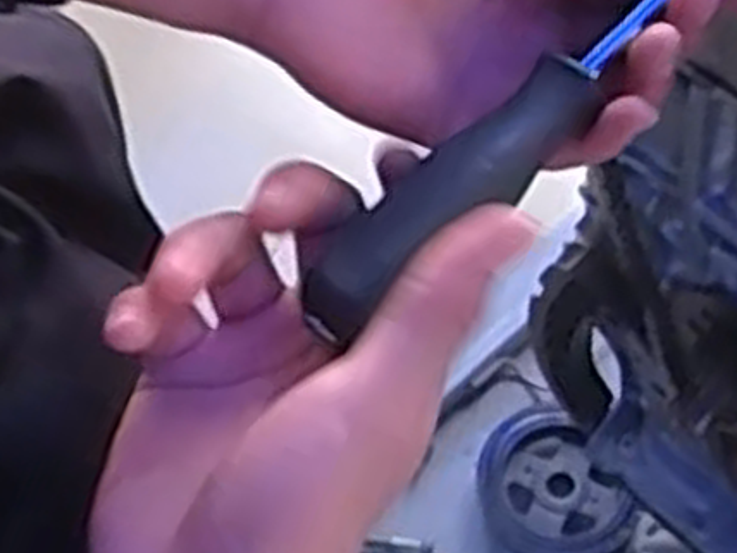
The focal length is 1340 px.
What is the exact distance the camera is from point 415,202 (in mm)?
352

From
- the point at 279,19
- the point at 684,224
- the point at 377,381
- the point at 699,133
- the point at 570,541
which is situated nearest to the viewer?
the point at 377,381

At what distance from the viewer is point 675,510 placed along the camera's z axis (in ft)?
2.743

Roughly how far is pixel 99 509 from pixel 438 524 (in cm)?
86.9

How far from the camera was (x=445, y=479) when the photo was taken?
119.7 centimetres

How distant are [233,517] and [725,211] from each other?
0.365 metres

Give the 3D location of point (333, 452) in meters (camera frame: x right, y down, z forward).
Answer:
(-0.008, 0.039, 0.302)

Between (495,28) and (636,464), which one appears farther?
(636,464)

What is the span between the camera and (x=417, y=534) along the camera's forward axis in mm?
1168

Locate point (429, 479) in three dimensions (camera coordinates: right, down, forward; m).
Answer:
(0.055, 0.181, 1.198)

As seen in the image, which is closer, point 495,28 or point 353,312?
point 353,312

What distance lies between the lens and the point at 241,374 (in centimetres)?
35.4

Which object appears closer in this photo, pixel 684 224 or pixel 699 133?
pixel 699 133

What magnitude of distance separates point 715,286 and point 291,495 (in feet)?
1.379

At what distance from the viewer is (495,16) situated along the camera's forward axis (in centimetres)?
38.3

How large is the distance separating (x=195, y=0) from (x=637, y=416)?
56.4cm

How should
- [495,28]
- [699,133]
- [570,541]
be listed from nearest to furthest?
[495,28]
[699,133]
[570,541]

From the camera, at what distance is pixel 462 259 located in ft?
0.996

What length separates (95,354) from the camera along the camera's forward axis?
0.368 meters

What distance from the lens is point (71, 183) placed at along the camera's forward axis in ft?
1.371

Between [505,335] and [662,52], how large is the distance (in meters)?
0.861

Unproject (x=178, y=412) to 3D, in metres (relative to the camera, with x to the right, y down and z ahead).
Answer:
(-0.049, 0.035, 0.350)

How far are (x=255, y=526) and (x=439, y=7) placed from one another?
15.0 cm
